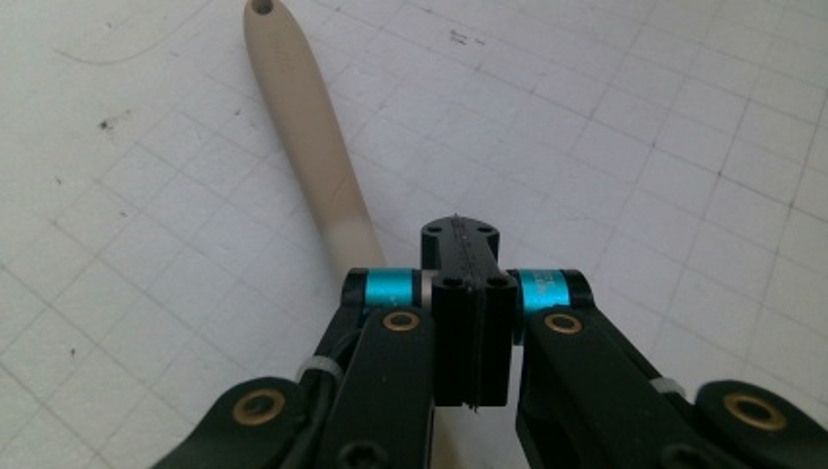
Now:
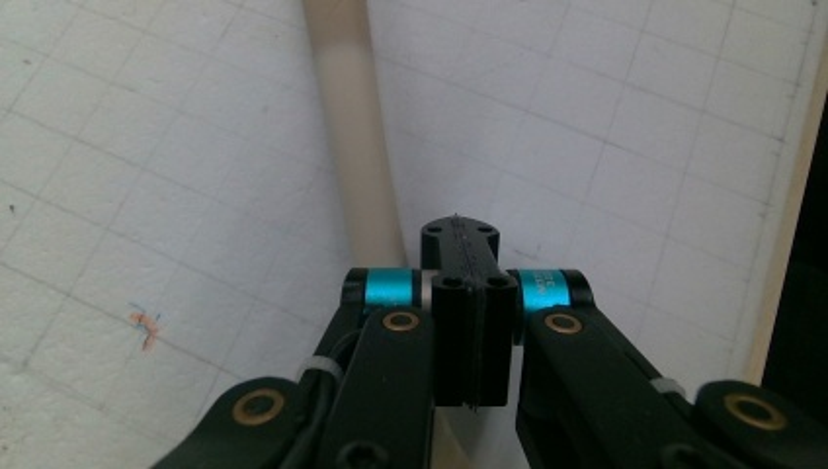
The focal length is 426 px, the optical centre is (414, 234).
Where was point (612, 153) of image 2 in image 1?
hidden
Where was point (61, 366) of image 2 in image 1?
out of view
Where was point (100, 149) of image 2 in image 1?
[162, 304]
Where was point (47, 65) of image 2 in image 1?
[139, 217]
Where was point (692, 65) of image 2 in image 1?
[734, 307]
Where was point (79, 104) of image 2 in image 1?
[155, 257]
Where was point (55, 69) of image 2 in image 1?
[144, 222]
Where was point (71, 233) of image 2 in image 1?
[116, 384]
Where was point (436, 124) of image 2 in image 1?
hidden
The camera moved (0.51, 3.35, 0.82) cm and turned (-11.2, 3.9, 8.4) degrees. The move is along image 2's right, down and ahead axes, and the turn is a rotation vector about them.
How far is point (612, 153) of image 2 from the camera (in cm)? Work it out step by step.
In image 1: hidden, so can't triangulate
Depth by eye ≈ 12.1 cm
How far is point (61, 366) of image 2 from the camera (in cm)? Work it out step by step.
In image 1: out of view, so can't triangulate
Depth by eye ≈ 11.1 cm
